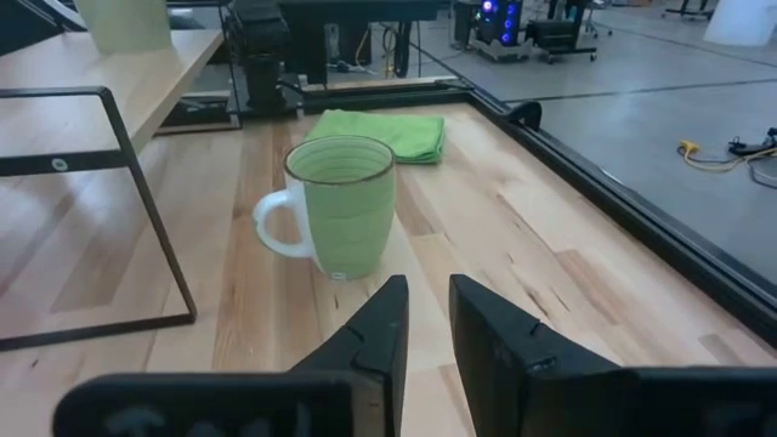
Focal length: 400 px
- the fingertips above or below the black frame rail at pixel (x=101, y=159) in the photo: below
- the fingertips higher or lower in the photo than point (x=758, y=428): higher
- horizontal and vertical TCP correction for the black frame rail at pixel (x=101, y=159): left by 0.175 meters, then up by 0.010 meters
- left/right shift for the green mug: left by 0.048 meters
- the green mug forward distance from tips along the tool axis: 0.176 meters
